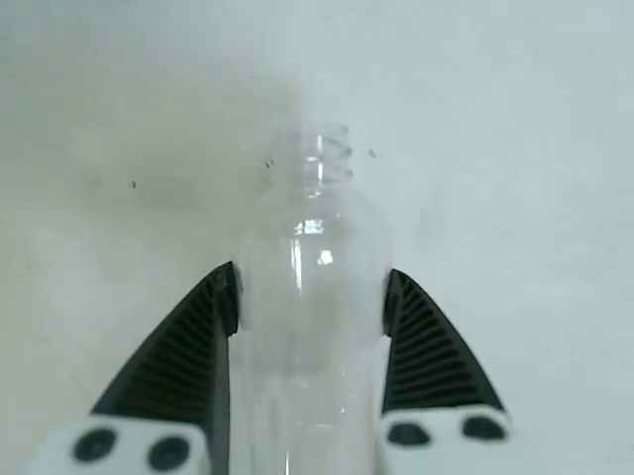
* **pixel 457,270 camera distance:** 15.7 cm
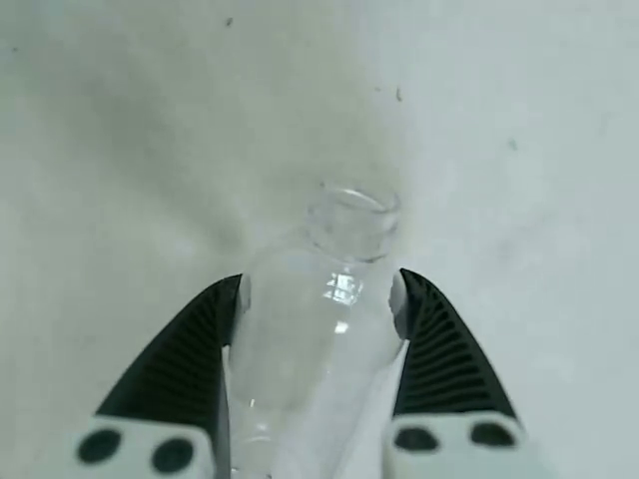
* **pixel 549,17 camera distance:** 10.8 cm
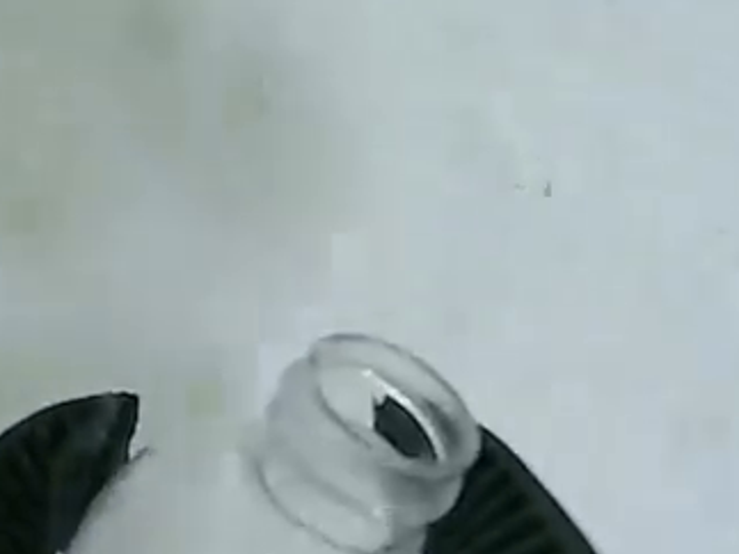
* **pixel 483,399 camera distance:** 16.5 cm
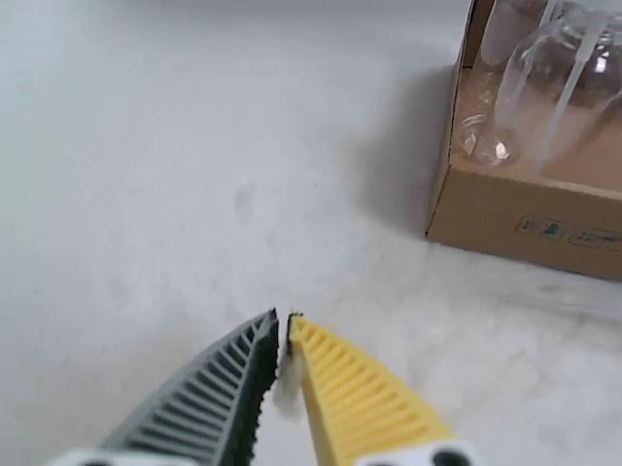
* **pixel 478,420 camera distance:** 17.0 cm
